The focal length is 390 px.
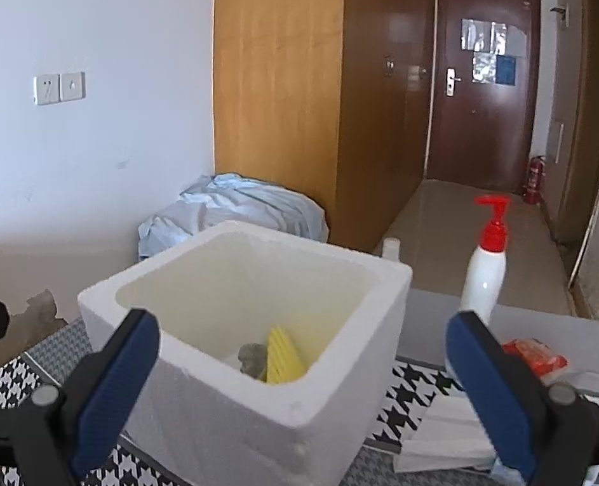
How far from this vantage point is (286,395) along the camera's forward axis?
0.174 m

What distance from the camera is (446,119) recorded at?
3451mm

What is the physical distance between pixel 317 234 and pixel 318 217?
0.064 meters

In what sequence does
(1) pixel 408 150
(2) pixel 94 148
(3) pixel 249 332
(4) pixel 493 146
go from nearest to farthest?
(3) pixel 249 332 < (2) pixel 94 148 < (1) pixel 408 150 < (4) pixel 493 146

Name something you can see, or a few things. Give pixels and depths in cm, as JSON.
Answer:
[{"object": "white pump bottle", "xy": [486, 270], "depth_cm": 33.9}, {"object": "red packet", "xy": [537, 356], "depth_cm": 37.1}, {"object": "white foam box", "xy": [251, 416], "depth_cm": 16.9}, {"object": "yellow sponge", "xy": [284, 354], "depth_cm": 31.1}]

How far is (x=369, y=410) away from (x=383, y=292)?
0.334 ft

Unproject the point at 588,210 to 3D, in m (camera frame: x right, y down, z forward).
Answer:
(2.004, -0.176, 2.154)

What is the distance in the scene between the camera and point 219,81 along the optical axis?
1549 mm

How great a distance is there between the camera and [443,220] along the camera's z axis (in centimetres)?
279.9

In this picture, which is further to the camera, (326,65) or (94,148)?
(326,65)

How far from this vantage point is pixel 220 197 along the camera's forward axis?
1538mm

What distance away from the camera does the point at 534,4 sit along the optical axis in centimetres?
260.1

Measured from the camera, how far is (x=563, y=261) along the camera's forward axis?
2.137m

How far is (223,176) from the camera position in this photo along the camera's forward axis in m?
1.684

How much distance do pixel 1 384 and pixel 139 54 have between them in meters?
1.197

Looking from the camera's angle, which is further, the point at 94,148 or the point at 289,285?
the point at 94,148

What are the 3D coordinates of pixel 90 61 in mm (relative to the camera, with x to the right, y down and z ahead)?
(-667, -559, 1004)

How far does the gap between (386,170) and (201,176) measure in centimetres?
110.5
